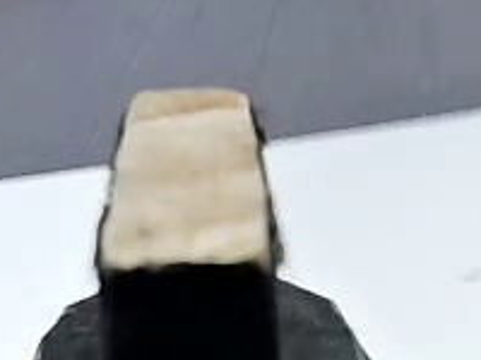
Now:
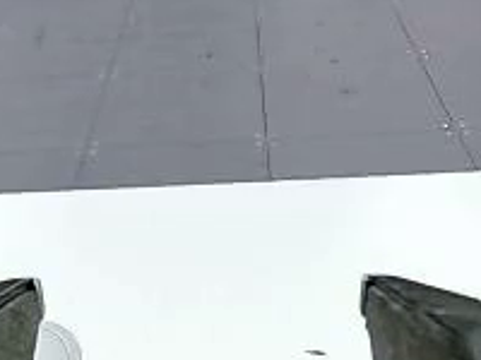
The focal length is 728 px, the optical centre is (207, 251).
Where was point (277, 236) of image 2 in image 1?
[431, 172]
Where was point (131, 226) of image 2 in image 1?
[295, 175]
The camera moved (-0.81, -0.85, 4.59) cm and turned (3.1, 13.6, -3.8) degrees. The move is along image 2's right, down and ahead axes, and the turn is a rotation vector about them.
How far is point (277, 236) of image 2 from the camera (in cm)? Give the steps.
In image 1: (431, 172)
Lens distortion: small
Corrected for the turn = (431, 172) rotated by (-3.1, -13.6, 3.8) degrees = (254, 223)
Parallax in x = 254 − 277 = -23 px
Pixels from centre = 254 − 207 = 47 px
Depth = (focal length × move right − pixels from centre × move ahead) / parallax = (728 × (-0.81) − 47 × 4.59) / (-23) = (-589.68 − 215.73) / (-23) = -805.41 / (-23) = 35.0 cm
